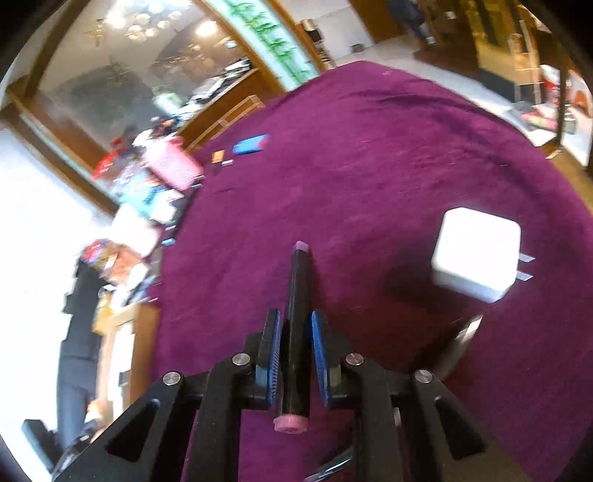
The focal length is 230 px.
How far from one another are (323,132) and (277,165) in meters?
0.084

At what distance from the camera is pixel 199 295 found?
26.0 cm

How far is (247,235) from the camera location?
0.866ft

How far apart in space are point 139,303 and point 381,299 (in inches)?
12.11

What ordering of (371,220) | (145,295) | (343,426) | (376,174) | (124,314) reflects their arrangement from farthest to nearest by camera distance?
(145,295) > (124,314) > (376,174) > (371,220) > (343,426)

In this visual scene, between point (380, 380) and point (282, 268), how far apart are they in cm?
15.2

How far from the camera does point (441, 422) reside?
4.6 centimetres

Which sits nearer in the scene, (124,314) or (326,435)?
(326,435)

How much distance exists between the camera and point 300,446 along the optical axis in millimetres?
117

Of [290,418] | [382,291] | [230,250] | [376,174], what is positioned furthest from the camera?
[230,250]

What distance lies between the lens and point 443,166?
0.529 feet

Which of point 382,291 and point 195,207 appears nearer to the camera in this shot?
point 382,291

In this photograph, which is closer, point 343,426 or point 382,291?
point 343,426

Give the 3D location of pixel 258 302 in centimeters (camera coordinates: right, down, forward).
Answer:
(-3.1, 4.3, 20.3)

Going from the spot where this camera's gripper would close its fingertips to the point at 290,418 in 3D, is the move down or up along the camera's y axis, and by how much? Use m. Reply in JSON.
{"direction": "down", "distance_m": 0.032}

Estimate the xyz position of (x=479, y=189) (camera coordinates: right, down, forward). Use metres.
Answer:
(0.150, -0.053, 0.132)

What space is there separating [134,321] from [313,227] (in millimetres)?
265

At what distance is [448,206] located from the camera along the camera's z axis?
0.473 ft

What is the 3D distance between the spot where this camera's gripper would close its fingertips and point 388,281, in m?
0.070

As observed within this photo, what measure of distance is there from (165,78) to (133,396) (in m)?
1.448

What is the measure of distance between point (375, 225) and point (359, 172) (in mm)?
73

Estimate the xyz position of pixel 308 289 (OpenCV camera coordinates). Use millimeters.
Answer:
(11, 23, 152)

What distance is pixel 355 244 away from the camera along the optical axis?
0.583 feet

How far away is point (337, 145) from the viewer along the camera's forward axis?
0.854ft

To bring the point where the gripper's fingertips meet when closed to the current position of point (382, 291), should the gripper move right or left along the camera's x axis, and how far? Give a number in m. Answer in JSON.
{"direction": "right", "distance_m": 0.060}

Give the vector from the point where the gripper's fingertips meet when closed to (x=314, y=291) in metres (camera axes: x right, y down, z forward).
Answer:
(0.016, -0.008, 0.048)

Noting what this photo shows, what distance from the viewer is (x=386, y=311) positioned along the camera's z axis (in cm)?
13.8
